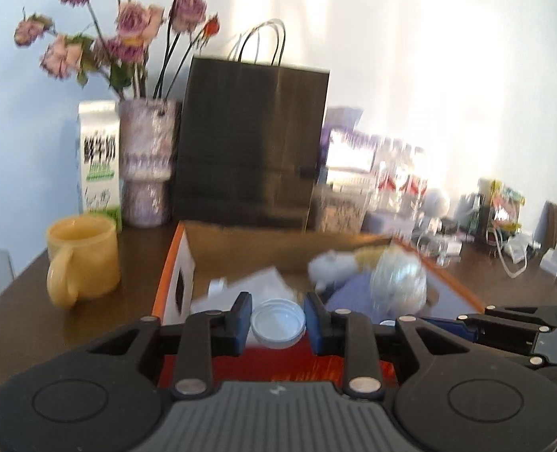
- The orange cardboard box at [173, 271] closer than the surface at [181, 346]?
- Nope
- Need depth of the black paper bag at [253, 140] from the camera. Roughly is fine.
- About 20 inches
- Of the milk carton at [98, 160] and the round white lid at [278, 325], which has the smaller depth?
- The round white lid
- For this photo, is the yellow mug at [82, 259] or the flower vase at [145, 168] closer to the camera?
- The yellow mug
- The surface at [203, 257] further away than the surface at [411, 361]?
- Yep
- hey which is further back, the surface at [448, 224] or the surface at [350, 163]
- The surface at [448, 224]
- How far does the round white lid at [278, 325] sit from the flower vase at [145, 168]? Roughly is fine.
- About 18 inches
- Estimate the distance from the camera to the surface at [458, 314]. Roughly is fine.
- About 12 inches
